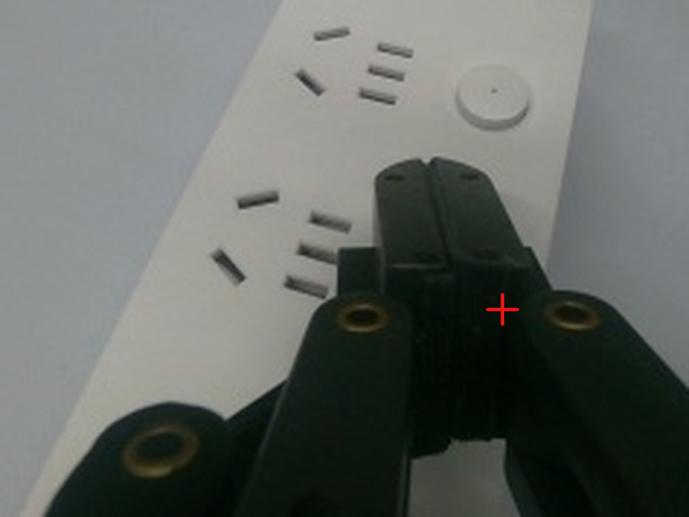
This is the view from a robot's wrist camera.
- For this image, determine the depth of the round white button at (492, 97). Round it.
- 0.12 metres
